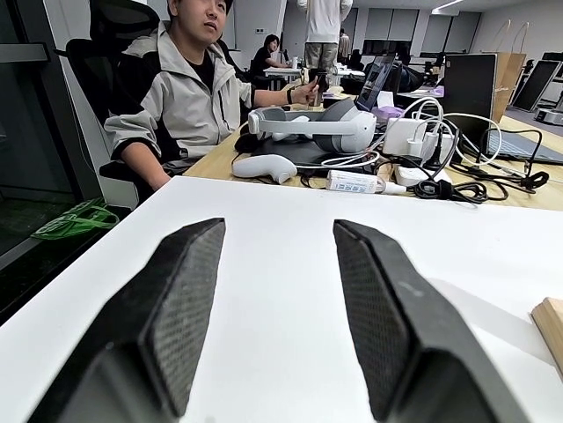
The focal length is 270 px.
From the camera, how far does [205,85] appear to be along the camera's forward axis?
918mm

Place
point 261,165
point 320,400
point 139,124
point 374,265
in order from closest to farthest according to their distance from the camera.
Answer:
point 374,265
point 320,400
point 261,165
point 139,124

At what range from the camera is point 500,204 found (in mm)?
474

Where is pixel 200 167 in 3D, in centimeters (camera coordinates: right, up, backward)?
(-17.9, 11.4, -58.9)

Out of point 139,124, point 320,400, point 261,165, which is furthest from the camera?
point 139,124

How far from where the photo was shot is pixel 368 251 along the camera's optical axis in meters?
0.07

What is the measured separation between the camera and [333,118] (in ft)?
1.81

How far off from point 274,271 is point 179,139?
772 millimetres

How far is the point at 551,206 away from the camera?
1.549ft

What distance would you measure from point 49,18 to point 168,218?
1349 mm

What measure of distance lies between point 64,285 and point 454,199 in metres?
0.56

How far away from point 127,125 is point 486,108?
1011mm

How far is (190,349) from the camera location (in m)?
0.07

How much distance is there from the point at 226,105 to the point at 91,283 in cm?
88.0

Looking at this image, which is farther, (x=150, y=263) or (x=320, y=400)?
(x=320, y=400)

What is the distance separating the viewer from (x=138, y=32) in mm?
950

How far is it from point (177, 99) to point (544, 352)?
0.99 m

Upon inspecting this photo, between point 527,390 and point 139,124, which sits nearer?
point 527,390

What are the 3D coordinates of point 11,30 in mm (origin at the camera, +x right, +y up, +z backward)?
(-1157, 811, -1089)

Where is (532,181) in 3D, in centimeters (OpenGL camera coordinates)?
(51.2, 7.7, -54.0)

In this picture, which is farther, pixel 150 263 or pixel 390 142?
pixel 390 142

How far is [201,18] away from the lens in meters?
0.81

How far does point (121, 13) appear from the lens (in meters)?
0.89
